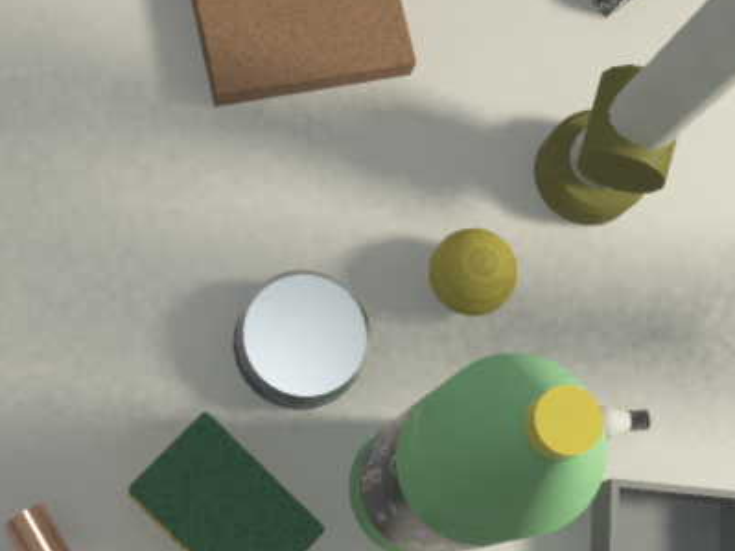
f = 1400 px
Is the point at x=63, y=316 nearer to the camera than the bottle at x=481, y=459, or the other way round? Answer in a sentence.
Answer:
The nearer one is the bottle at x=481, y=459.
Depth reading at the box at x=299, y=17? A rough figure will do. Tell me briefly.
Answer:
Close to 933 mm.
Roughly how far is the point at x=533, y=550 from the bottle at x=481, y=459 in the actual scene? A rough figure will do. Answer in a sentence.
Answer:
The distance is about 282 mm.
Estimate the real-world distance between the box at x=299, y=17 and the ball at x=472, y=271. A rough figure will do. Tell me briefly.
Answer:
Estimated: 210 mm.
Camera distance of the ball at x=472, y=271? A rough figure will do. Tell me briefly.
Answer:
Depth: 877 mm.
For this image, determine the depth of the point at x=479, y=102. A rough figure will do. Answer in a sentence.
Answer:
I'd estimate 966 mm.
